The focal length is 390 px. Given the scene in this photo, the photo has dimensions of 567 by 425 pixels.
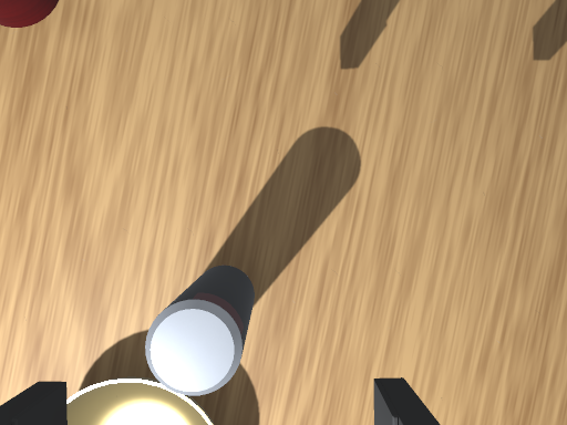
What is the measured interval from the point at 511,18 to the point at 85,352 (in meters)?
0.478

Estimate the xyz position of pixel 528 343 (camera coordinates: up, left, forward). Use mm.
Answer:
(-118, -221, 349)

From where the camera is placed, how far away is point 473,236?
346 mm

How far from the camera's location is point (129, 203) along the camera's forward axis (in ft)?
1.113

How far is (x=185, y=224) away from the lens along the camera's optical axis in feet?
1.117

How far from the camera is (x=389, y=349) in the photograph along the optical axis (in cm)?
34.6

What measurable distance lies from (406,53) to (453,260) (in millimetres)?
189

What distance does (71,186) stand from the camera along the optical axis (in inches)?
13.31

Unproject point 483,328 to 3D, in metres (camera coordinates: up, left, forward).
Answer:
(-0.104, -0.179, 0.347)

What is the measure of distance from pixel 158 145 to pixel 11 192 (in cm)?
13.4

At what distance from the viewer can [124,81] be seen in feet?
1.108

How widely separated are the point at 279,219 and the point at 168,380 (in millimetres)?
169

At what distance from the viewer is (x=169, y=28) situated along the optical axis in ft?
1.109

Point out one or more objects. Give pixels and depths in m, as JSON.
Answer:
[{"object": "can", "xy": [202, 332], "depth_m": 0.208}]

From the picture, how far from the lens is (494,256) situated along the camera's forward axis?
347 mm
